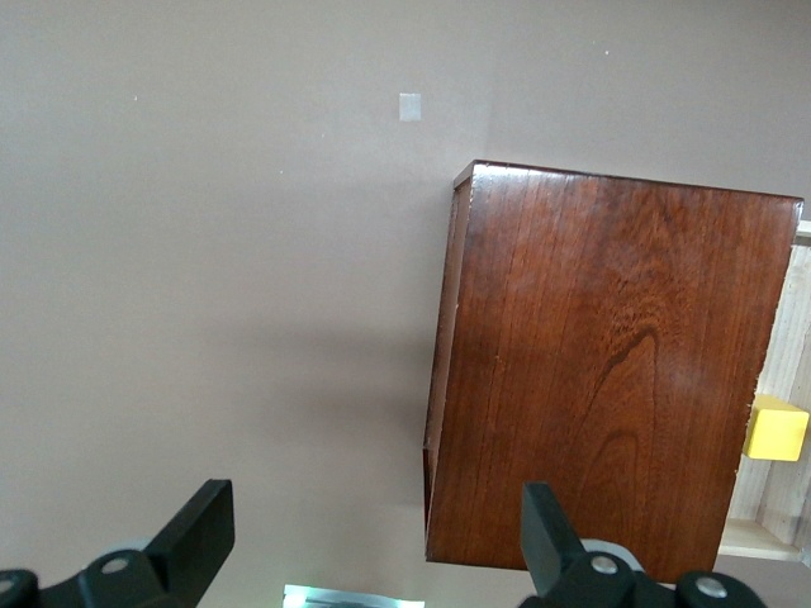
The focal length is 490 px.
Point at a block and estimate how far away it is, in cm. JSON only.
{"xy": [778, 424], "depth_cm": 44.9}
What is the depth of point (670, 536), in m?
0.42
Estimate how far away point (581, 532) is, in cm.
42.4
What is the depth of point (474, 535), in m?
0.42
